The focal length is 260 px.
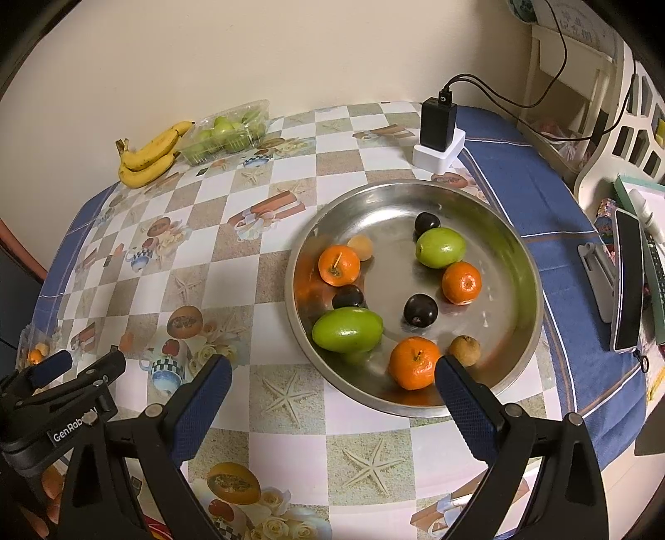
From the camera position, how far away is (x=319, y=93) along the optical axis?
1.369ft

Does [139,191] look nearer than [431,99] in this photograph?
No

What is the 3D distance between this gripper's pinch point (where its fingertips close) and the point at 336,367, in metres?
0.06

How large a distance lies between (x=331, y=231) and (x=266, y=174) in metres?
0.17

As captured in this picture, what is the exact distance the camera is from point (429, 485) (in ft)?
0.46

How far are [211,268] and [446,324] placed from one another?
0.26 metres

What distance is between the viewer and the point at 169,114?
0.40 meters

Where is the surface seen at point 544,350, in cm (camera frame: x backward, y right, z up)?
(-17.3, 20.3, -6.2)

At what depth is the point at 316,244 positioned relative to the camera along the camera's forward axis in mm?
241

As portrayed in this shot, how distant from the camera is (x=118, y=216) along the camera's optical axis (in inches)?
15.33

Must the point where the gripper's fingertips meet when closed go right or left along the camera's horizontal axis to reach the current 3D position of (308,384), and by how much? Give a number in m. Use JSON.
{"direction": "left", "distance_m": 0.020}

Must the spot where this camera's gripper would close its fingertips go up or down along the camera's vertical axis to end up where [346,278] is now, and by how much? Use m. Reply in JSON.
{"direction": "up", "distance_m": 0.043}

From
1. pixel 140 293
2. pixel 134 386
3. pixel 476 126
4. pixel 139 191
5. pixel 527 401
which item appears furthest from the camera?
pixel 139 191

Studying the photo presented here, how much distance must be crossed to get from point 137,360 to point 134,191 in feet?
1.44

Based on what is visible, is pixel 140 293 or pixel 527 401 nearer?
pixel 527 401

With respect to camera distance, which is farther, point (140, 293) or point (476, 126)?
point (476, 126)

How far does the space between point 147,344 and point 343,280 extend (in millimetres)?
239

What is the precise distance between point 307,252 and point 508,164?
13.94 inches

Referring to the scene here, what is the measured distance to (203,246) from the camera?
0.971ft

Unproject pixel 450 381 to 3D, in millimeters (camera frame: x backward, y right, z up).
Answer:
(-91, 49, -39)

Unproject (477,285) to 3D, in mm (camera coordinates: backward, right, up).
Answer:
(-190, 124, 0)

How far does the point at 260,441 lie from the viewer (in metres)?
0.18

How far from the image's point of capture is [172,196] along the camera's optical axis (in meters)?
0.37

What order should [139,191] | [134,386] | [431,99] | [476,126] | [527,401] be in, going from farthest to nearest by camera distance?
[139,191] > [476,126] > [431,99] > [134,386] > [527,401]

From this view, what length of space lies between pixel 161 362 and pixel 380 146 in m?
0.42

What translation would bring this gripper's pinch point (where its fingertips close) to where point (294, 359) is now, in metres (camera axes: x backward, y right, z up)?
(-0.082, -0.033, -0.027)

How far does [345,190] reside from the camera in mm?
304
